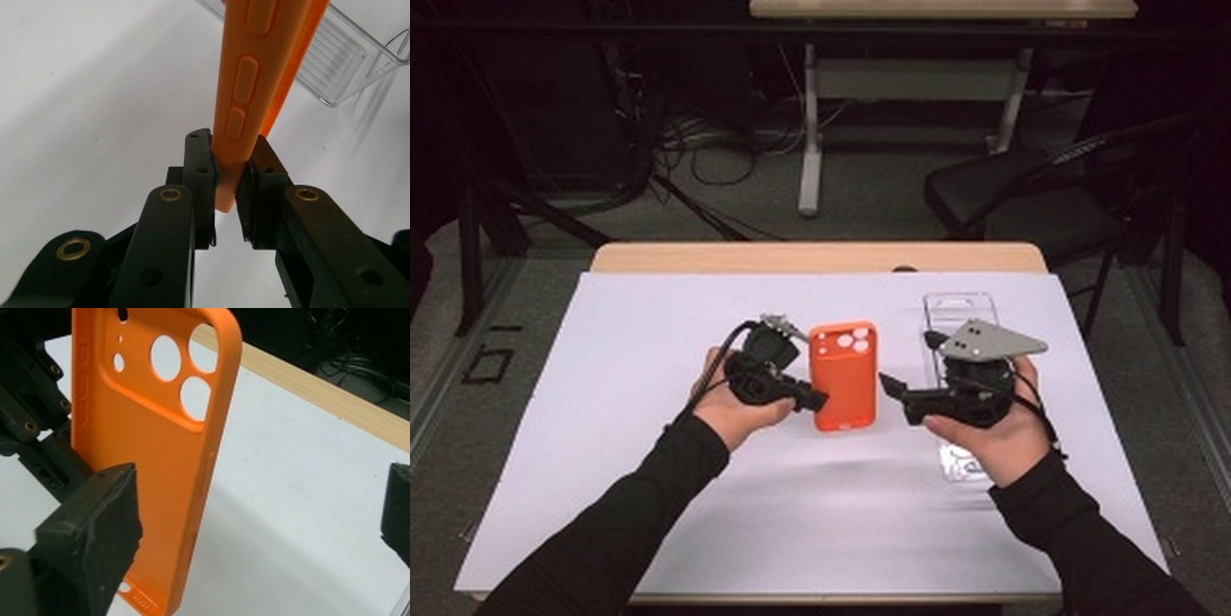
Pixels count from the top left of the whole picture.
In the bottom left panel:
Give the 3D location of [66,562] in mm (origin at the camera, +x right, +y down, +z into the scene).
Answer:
(-24, 18, 63)

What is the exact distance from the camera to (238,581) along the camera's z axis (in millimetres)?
256

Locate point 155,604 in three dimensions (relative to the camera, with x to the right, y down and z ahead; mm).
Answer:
(-24, 71, 175)

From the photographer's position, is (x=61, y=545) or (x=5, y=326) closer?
(x=61, y=545)

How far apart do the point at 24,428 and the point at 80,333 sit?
0.05 metres

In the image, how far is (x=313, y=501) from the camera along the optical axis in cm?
31.4

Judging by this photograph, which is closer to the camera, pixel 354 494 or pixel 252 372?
pixel 354 494

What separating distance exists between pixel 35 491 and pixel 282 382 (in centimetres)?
35.6

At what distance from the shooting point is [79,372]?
0.15m

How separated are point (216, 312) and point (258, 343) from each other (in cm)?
173.8

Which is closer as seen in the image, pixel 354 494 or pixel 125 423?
pixel 125 423

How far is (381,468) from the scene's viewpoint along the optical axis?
1.138ft

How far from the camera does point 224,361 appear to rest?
10.8 centimetres

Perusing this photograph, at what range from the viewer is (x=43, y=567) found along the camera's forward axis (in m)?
0.07

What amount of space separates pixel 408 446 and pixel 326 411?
11.2 cm

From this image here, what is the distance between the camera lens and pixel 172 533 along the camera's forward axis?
0.15 m

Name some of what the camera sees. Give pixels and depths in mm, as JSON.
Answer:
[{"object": "case", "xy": [149, 432], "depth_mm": 147}]

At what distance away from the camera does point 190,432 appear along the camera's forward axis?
13.2 cm
